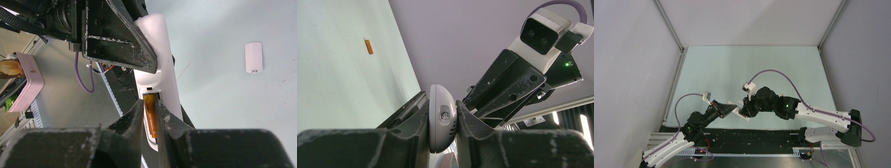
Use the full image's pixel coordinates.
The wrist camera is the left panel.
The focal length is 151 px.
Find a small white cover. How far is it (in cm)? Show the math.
Pixel: (253, 57)
Edge pixels: (253, 42), (254, 72)
Size in pixels = sqrt((254 - 253)**2 + (72 - 42)**2) = 30 px
Real size ~ 6.1 cm
Distance from the camera = focal length * real size / size in pixels = 151 * 6.1 / 30 = 30.7 cm
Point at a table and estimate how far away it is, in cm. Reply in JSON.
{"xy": [217, 98], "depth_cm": 31.6}
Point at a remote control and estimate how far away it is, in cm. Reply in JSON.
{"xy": [159, 35], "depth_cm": 13.6}
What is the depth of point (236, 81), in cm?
30.3
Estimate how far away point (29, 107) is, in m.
0.613
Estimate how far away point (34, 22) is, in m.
0.204
